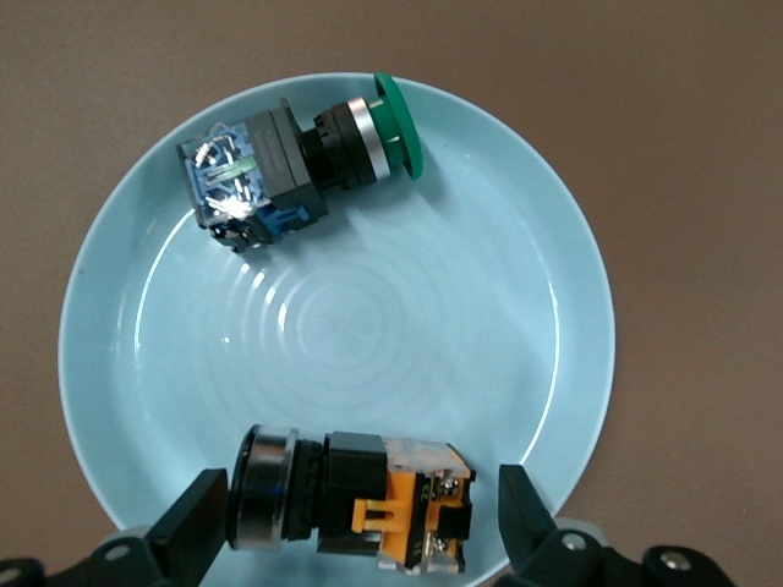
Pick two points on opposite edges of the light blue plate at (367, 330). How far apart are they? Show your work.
Actual span ≈ 18.5 cm
Edges: (60, 330), (614, 330)
Apparent span = 614 - 60 = 554 px
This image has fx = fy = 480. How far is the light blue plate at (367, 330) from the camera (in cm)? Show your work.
Distance = focal length · actual span / apparent span = 480 · 18.5 / 554 = 16.0 cm
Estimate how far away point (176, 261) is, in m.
0.178
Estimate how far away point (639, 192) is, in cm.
18.4
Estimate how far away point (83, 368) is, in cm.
15.9
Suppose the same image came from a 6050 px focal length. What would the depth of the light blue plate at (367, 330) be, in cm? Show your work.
Distance = focal length · actual span / apparent span = 6050 · 18.5 / 554 = 202.0 cm
